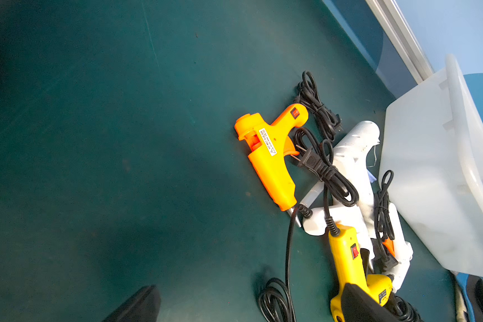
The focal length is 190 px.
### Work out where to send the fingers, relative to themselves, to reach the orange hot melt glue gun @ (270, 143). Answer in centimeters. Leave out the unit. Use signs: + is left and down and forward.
(-1.6, -3.1, 11.6)

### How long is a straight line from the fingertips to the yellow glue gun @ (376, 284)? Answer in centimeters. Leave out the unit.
21.5

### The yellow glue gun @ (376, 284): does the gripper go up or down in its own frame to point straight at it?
down

